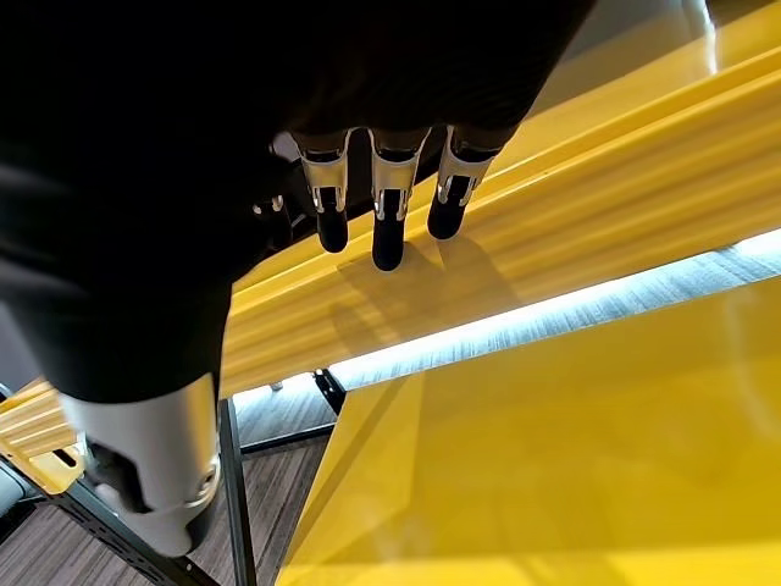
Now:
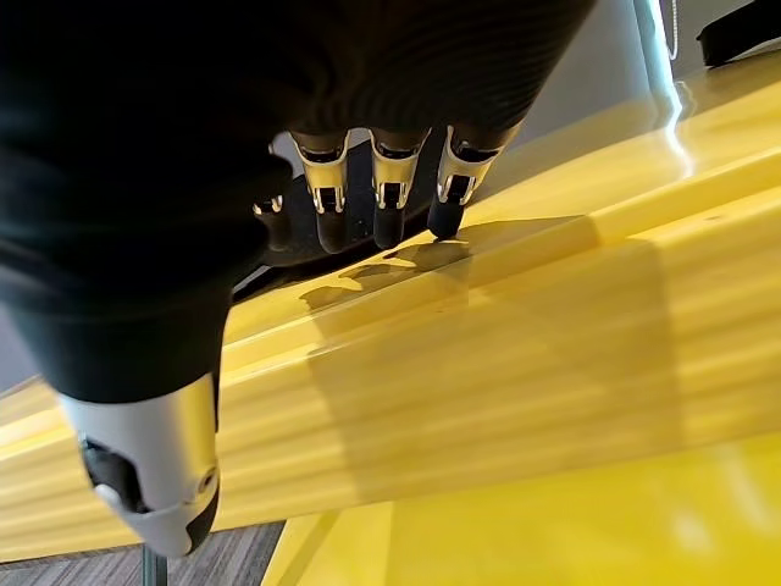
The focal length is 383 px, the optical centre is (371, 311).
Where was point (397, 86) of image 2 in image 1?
on the gripper
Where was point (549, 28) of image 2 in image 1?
on the gripper
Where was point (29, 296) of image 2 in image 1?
on the gripper
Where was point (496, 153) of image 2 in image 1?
on the gripper
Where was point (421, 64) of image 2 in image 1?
on the gripper
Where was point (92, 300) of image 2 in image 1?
on the gripper
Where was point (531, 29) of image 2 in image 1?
on the gripper
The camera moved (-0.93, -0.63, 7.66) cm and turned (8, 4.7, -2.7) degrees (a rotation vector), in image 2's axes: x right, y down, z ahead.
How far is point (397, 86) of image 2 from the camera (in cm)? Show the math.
In image 1: it moves with the camera, so can't triangulate
Estimated depth ~ 6.9 cm
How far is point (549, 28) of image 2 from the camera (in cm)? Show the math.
In image 1: it moves with the camera, so can't triangulate
Estimated depth ~ 6.3 cm
